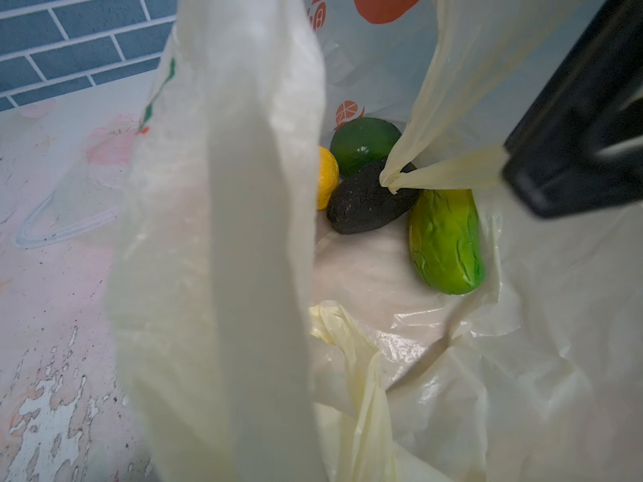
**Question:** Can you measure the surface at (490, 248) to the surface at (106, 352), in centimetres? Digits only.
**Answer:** 31.7

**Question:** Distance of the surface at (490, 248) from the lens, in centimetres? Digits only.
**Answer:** 22.0

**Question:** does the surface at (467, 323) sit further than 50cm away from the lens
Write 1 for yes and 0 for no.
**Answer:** 0

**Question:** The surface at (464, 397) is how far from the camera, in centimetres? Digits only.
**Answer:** 17.2

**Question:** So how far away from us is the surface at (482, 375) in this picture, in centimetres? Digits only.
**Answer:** 18.1

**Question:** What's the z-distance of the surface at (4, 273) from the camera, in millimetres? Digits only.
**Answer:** 236

